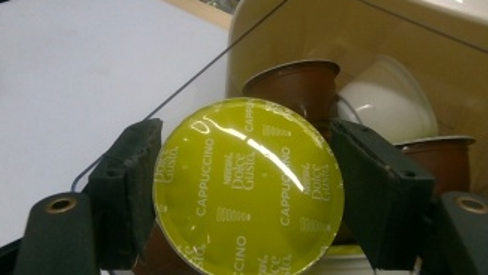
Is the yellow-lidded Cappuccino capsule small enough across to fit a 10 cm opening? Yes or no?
Yes
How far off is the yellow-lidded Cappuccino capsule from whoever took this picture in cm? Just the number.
8.6
